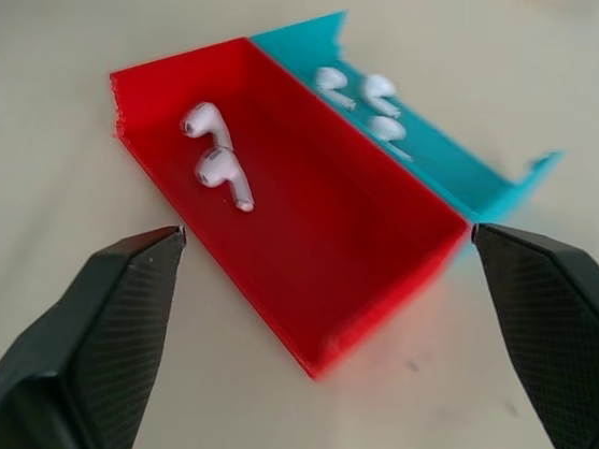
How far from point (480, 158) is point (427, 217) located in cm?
10.2

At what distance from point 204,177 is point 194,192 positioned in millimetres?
11

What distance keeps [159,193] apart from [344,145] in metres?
0.115

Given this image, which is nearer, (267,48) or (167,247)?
(167,247)

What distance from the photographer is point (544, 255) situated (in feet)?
0.242

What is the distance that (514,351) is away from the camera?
0.085 metres

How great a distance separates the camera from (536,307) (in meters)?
0.076

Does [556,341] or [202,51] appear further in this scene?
[202,51]

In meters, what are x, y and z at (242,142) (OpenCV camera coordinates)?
(-0.037, -0.053, 0.273)

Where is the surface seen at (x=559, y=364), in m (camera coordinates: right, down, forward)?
(0.043, 0.023, 0.069)

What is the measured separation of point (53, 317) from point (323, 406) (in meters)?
0.144

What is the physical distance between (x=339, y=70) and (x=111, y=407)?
30.6 centimetres

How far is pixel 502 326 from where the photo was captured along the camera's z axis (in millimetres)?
91

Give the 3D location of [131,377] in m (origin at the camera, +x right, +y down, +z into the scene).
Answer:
(-0.028, 0.026, 0.073)

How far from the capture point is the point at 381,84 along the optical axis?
300 mm

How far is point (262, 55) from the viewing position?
0.878ft

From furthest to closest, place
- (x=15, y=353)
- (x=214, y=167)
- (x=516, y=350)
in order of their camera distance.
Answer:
(x=214, y=167)
(x=516, y=350)
(x=15, y=353)

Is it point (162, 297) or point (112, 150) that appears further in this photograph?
point (112, 150)

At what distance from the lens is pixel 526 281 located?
8.0cm

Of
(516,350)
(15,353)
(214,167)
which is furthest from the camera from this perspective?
(214,167)

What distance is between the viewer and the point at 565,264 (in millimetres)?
70

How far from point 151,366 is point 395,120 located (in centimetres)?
25.4

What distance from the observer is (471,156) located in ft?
0.925
